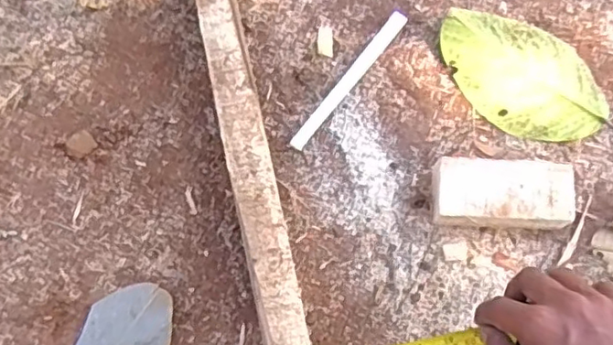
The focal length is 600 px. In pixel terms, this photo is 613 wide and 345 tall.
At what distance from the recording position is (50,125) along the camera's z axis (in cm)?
61.5

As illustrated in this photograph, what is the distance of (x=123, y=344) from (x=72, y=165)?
0.183 m

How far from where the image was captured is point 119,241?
0.565 metres

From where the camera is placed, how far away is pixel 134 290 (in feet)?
1.796

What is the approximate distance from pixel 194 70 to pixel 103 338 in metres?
0.273

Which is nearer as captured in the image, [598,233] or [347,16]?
[598,233]

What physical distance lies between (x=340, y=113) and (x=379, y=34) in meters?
0.098

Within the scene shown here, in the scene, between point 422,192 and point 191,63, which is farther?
point 191,63

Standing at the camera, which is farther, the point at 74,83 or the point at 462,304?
the point at 74,83

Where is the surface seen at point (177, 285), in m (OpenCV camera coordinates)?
(-0.116, 0.103, 0.548)

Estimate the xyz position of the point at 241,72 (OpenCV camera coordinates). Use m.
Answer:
(-0.059, -0.091, 0.560)

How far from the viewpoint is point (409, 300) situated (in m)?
0.538

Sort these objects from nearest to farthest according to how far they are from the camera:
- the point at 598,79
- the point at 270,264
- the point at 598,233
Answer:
1. the point at 270,264
2. the point at 598,233
3. the point at 598,79

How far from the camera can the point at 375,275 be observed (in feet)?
1.798

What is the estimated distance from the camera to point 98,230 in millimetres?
571

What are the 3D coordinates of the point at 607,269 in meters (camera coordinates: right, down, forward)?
(0.278, 0.089, 0.542)

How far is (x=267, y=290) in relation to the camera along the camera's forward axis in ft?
1.604

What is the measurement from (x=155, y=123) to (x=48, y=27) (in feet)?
0.530

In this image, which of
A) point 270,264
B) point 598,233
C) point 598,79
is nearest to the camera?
point 270,264

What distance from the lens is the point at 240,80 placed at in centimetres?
55.6

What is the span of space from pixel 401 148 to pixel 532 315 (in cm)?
24.0

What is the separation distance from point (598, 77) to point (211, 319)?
1.498 feet

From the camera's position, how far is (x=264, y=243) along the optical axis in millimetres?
501
